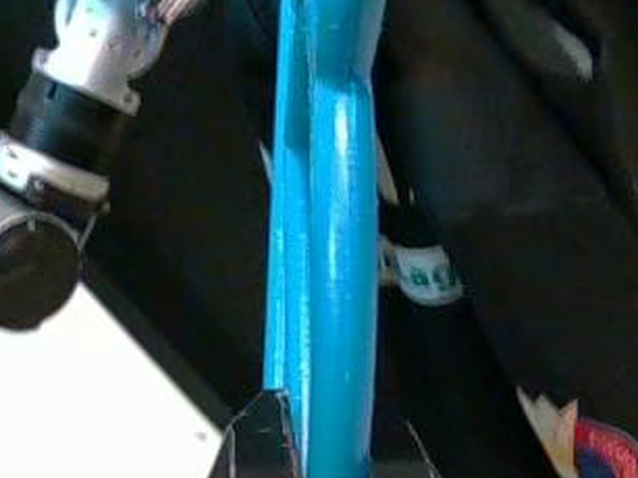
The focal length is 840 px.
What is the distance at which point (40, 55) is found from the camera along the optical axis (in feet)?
1.336

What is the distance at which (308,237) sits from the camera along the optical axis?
8.0 cm

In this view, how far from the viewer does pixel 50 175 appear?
40.9cm

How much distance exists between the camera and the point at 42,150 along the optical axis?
40.8 centimetres

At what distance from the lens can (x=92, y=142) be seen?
0.416 metres

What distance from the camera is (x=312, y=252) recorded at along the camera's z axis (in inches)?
3.12

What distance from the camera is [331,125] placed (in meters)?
0.081

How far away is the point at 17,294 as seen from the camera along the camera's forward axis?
40.4 centimetres

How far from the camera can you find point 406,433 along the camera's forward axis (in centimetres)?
8.7
